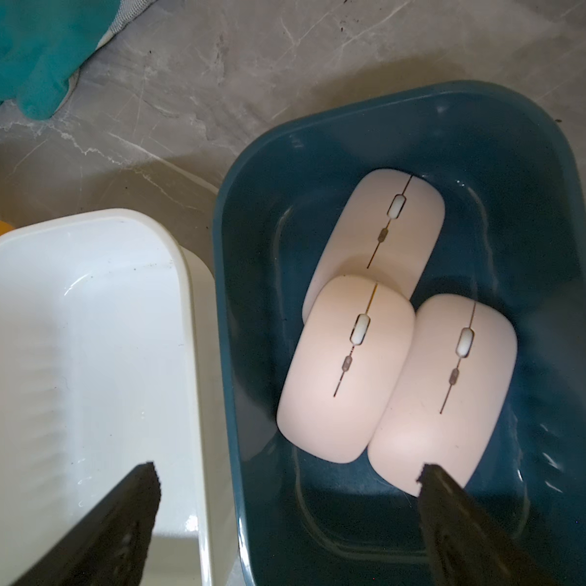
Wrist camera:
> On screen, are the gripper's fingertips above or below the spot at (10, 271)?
below
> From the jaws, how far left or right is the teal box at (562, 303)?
0.126 metres right
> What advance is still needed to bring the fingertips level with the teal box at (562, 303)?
0.069 metres
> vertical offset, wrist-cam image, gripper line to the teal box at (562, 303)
0.018 metres up
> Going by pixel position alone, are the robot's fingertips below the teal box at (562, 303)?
yes
